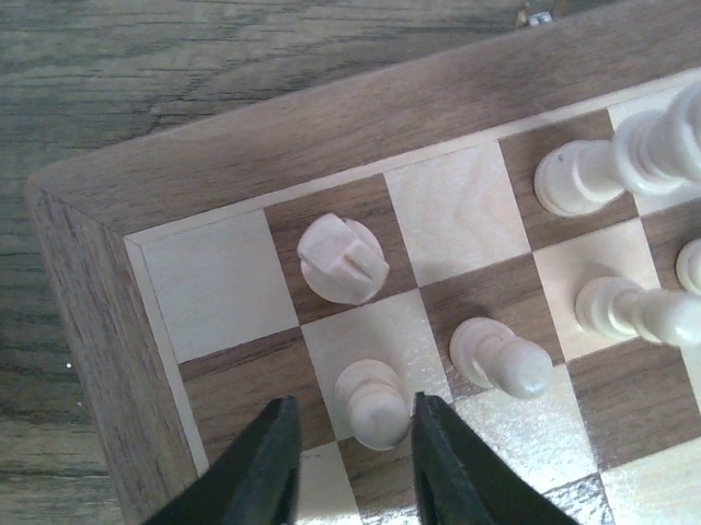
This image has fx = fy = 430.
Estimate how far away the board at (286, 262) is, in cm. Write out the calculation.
Physical size ≈ 15.7 cm
Edge pixels: (47, 264), (674, 261)
Size in the image = sqrt((674 - 47)^2 + (264 - 261)^2) = 627 px
Distance from the camera = focal length * physical size / size in the image = 430 * 15.7 / 627 = 10.8 cm
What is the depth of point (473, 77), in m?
0.11
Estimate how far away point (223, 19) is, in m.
0.13
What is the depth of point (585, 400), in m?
0.11
